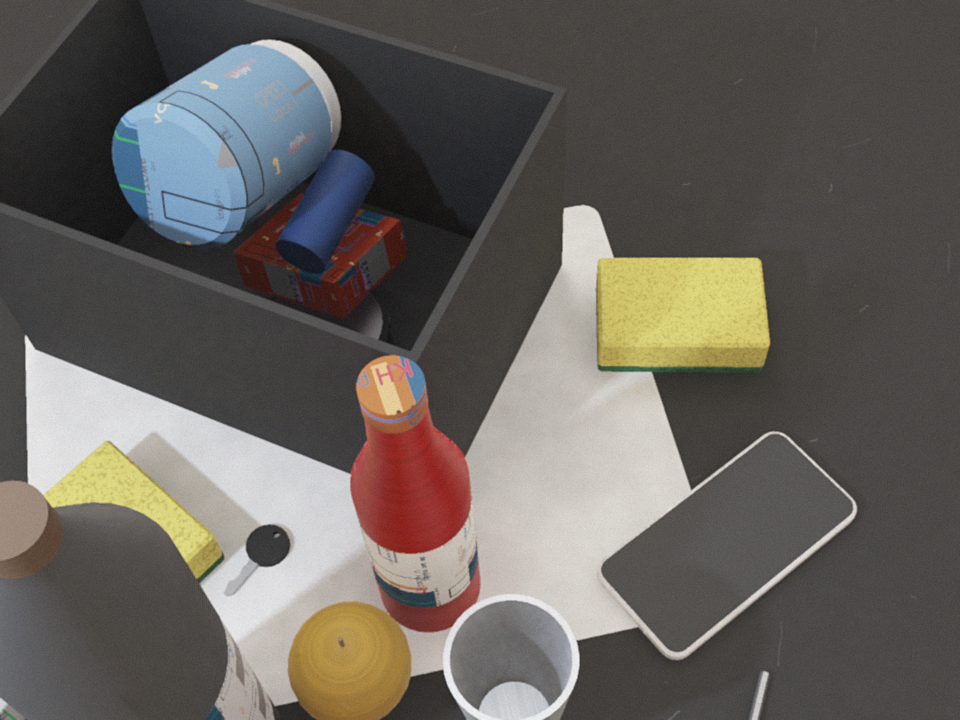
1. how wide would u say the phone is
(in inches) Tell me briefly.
Somewhere near 2.9 in.
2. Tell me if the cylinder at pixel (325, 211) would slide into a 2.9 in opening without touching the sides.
Yes
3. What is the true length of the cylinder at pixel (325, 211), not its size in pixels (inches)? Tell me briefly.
close to 3.0 in
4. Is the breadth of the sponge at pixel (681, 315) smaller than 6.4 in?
Yes
